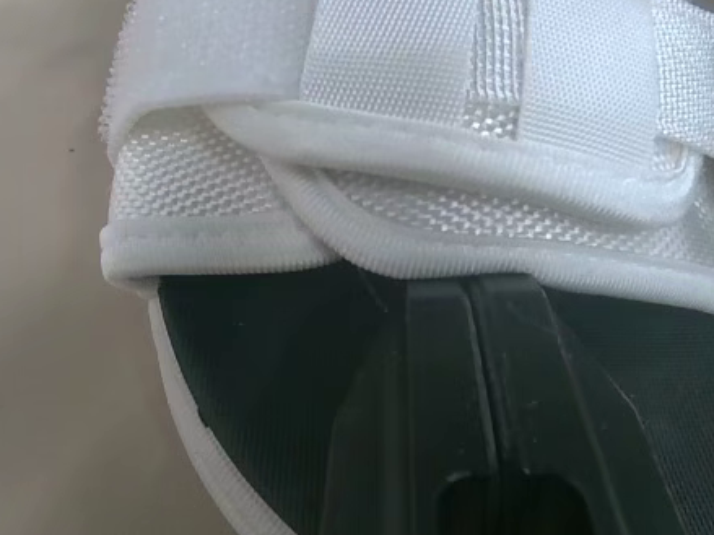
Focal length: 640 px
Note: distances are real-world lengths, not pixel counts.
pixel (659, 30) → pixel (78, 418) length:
0.114 metres
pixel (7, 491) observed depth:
0.099 metres
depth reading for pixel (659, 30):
0.103 metres
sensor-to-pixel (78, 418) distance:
0.103 metres
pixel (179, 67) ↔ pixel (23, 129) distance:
0.070 metres
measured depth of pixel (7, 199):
0.130 metres
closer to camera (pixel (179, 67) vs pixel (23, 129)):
pixel (179, 67)
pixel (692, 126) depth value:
0.098 metres
